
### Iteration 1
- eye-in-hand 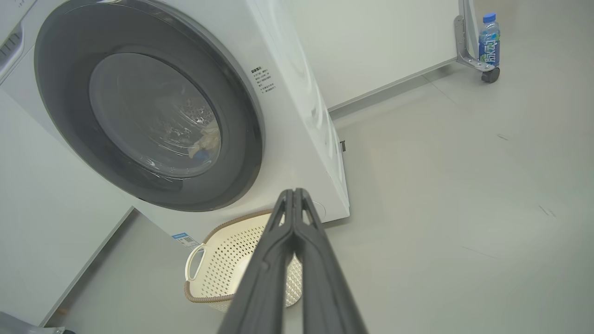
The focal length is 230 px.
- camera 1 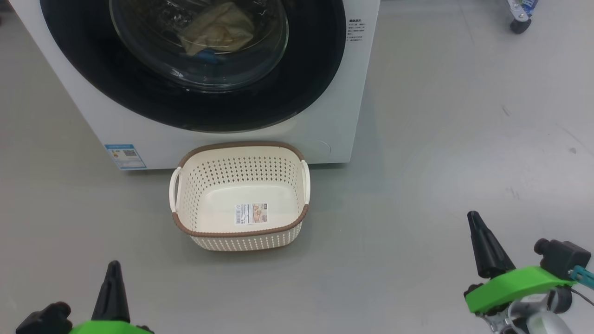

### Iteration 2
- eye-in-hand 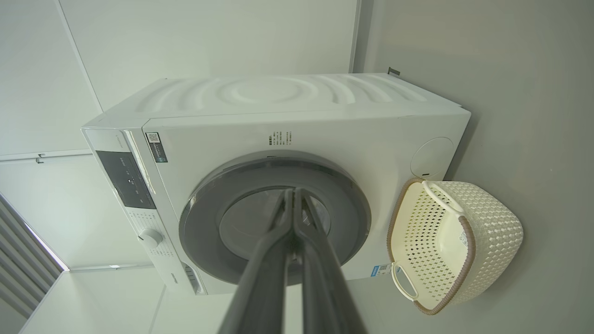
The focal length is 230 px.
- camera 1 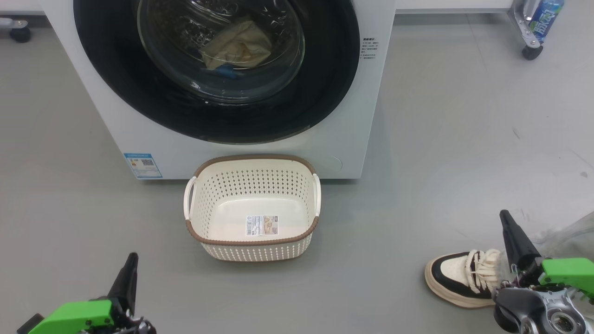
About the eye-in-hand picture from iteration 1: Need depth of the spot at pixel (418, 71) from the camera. 0.940 metres
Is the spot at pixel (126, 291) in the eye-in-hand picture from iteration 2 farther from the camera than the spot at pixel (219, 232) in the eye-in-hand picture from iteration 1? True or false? true
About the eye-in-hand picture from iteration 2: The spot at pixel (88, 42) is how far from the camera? 0.795 metres
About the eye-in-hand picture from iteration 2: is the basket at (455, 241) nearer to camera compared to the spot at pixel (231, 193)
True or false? false
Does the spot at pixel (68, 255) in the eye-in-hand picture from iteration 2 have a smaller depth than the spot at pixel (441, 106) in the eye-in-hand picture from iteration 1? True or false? false
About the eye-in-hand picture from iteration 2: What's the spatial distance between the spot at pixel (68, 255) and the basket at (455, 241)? 1.915 metres
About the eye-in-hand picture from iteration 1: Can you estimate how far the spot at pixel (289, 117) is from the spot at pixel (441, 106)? 0.662 metres
